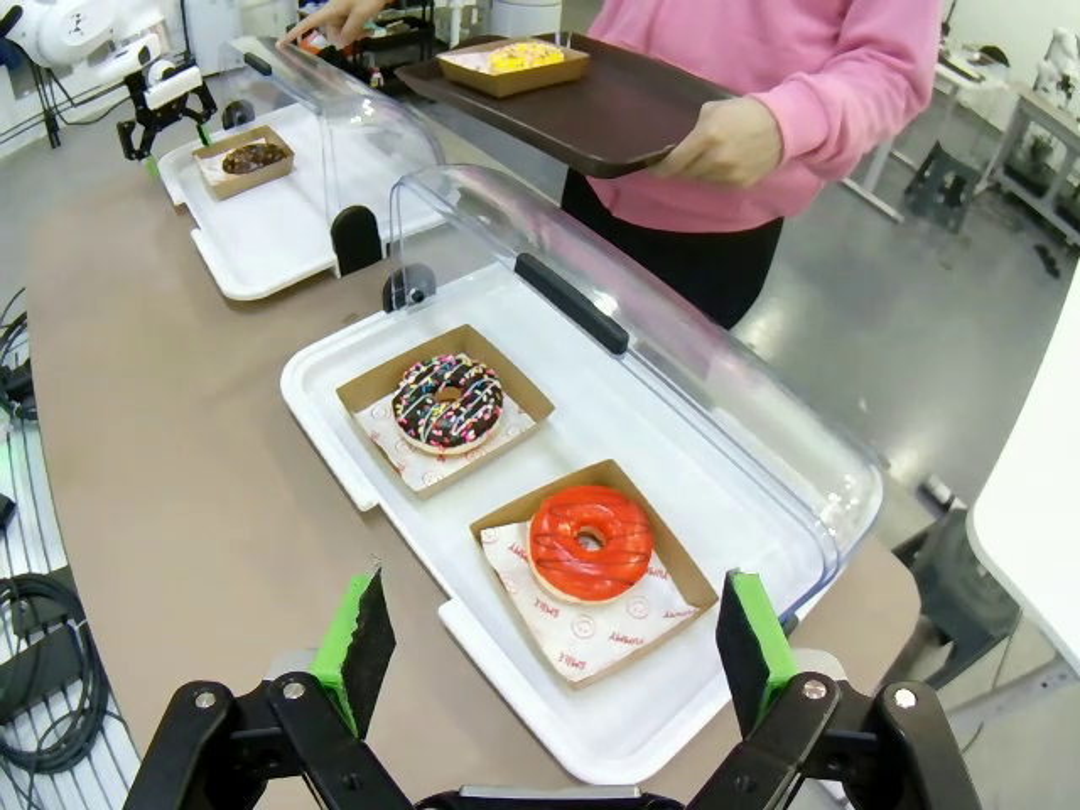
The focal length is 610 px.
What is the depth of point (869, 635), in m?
0.435
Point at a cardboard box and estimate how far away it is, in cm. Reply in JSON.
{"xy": [361, 392], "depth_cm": 51.9}
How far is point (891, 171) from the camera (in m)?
3.111
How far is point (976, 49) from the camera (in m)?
2.290
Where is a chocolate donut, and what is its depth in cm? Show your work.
Location: (448, 400)
Opposite edges: (392, 404), (502, 404)
Apparent size = 502 - 392 = 110 px
Physical size ≈ 9.2 cm
Depth = focal length × physical size / apparent size = 610 × 9.2 / 110 = 51.0 cm
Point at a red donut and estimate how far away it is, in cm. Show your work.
Location: (591, 539)
Opposite edges: (530, 544), (652, 544)
Apparent size = 652 - 530 = 122 px
Physical size ≈ 8.9 cm
Depth = focal length × physical size / apparent size = 610 × 8.9 / 122 = 44.5 cm
